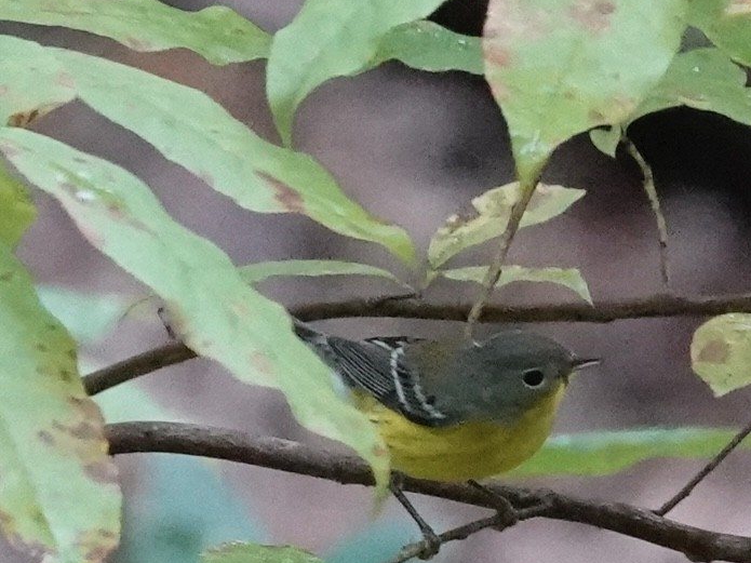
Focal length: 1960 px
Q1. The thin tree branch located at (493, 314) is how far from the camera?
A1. 72.4 centimeters

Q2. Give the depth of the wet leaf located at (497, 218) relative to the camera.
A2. 67.3 centimeters

